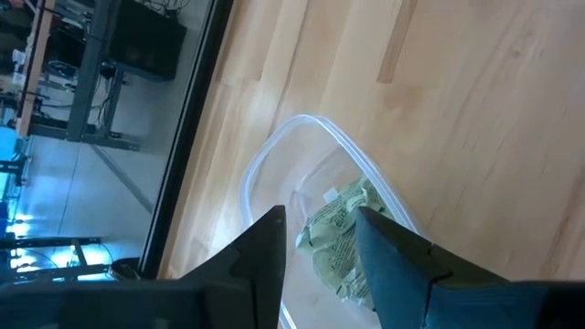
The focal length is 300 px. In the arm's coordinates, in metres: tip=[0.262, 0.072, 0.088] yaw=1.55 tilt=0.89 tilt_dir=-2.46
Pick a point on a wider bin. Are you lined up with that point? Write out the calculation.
Wider bin: pixel (309, 160)
Where the gripper would land if lowered vertically: (407, 232)
Gap right in the image ≈ -0.071 m
Gap up in the image ≈ 0.060 m
Image right, in the arm's axes = (cos(yaw), sin(yaw)) = (cos(1.55), sin(1.55)) = (0.021, 1.000)
Image up, in the arm's axes = (-sin(yaw), cos(yaw)) = (-1.000, 0.021)
Move = gap right * image right + gap up * image up = -0.071 * (0.021, 1.000) + 0.060 * (-1.000, 0.021) = (-0.061, -0.070) m
Target = tip + move = (0.262, 0.072) + (-0.061, -0.070) = (0.201, 0.002) m
Length of the move = sqrt((-0.061)^2 + (-0.070)^2) = 0.093 m
Lined up (within 0.02 m)? 0.093 >= 0.02, so no
